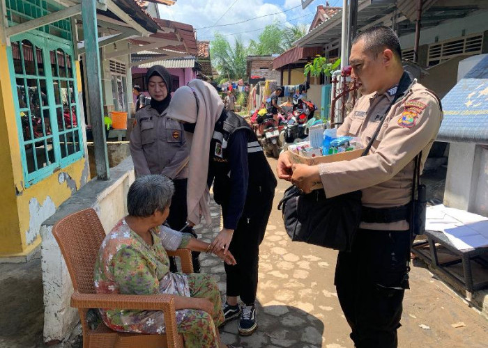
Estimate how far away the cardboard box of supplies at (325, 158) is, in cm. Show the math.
Edge pixels: (289, 157), (360, 156)
Physical span ≈ 30.6 cm
Apparent span = √((360 − 289)² + (157 − 156)²) = 71 px
Focal length ≈ 360 px
Distance from the camera = focal length × physical span / apparent span = 360 × 30.6 / 71 = 155.2 cm
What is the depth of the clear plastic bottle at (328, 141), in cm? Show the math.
Edge pixels: (331, 128), (327, 154)
Physical span ≈ 12.3 cm
Apparent span = √((331 − 327)² + (154 − 128)²) = 26 px
Distance from the camera = focal length × physical span / apparent span = 360 × 12.3 / 26 = 170.3 cm
